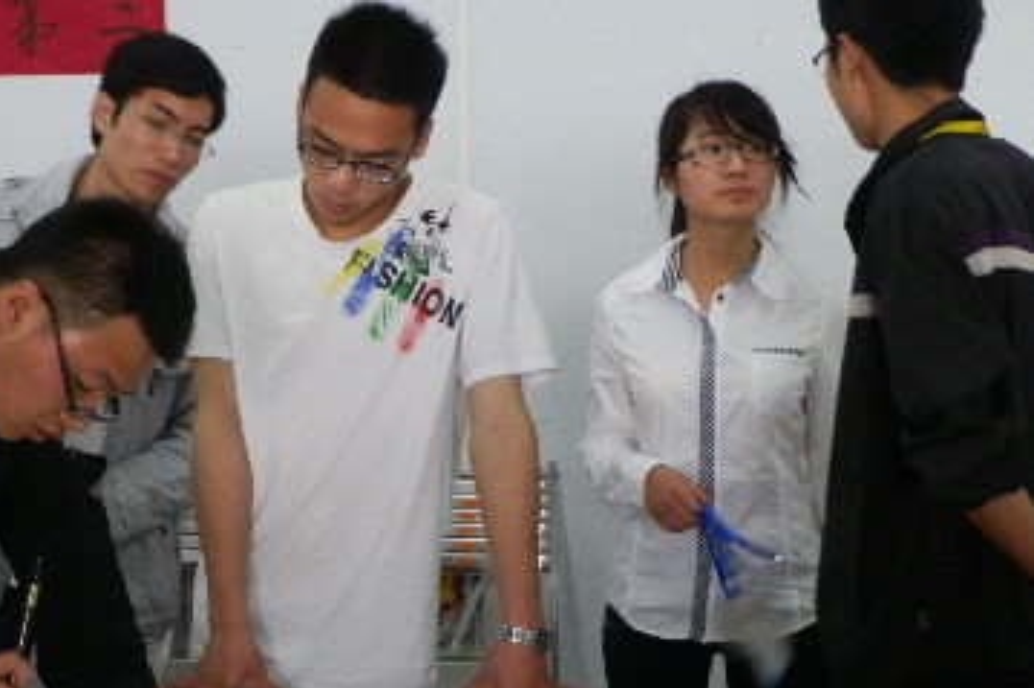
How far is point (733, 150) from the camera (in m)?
2.504
